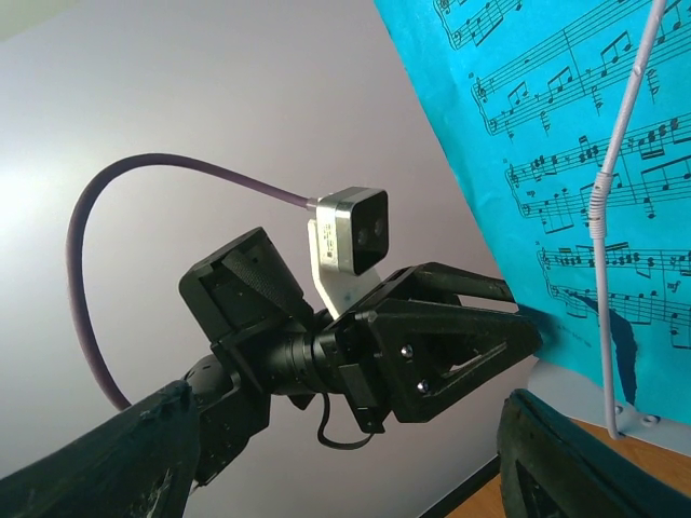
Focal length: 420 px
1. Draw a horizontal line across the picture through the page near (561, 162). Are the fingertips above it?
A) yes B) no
B) no
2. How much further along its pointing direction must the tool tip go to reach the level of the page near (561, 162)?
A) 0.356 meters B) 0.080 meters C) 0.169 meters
B) 0.080 meters
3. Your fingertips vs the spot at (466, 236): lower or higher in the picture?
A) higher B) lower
B) lower
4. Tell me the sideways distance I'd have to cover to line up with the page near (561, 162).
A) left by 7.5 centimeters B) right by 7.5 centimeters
B) right by 7.5 centimeters
